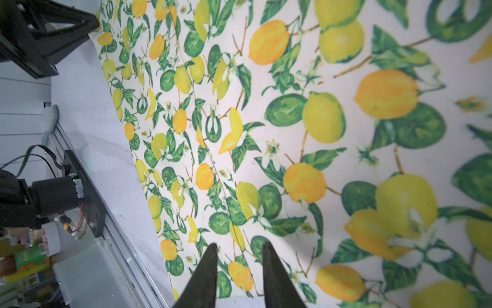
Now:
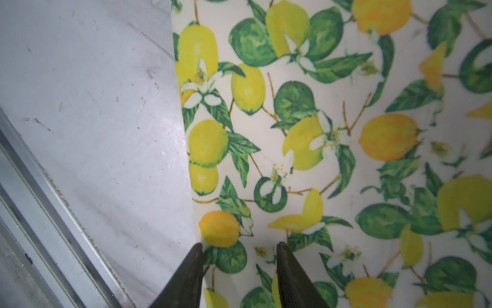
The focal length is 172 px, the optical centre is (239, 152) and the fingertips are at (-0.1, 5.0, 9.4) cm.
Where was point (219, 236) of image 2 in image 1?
[169, 253]
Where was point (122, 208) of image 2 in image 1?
[150, 248]
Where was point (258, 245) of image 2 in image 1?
[187, 255]
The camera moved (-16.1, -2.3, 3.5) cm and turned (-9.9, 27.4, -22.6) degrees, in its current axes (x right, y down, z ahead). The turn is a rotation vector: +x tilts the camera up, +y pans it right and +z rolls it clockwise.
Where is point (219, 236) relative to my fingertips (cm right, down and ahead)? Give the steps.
Same point in image 1: (169, 253)
Lens distortion: small
With the camera's turn undone = (169, 253) rotated by (9.9, -27.4, 22.6) degrees = (4, 188)
Disparity in x = 4 − 219 = -215 px
Pixels from centre = 4 − 239 = -235 px
Depth = (focal length × move right − pixels from centre × move ahead) ÷ disparity = (172 × (-16.1) − (-235) × 3.5) ÷ (-215) = (-2769.2 − (-822.5)) ÷ (-215) = -1946.7 ÷ (-215) = 9.1 cm
Right of the camera ≈ -1.0 cm
Down from the camera ≈ 4.1 cm
Offset = (right, down, depth) − fingertips = (-1.0, 4.1, 9.1) − (-0.1, 5.0, 9.4) = (-0.9, -0.9, -0.3) cm
Between the fingers? yes
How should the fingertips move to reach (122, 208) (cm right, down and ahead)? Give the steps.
Same point in image 1: (150, 248)
Lens distortion: small
With the camera's turn undone = (150, 248) rotated by (9.9, -27.4, 22.6) degrees = (-35, 174)
Disparity in x = -35 − 122 = -157 px
Pixels from centre = -35 − 239 = -274 px
Depth = (focal length × move right − pixels from centre × move ahead) ÷ disparity = (172 × (-16.1) − (-274) × 3.5) ÷ (-157) = (-2769.2 − (-959)) ÷ (-157) = -1810.2 ÷ (-157) = 11.5 cm
Right of the camera ≈ -7.8 cm
Down from the camera ≈ 3.5 cm
Offset = (right, down, depth) − fingertips = (-7.8, 3.5, 11.5) − (-0.1, 5.0, 9.4) = (-7.7, -1.5, 2.1) cm
Between the fingers? no
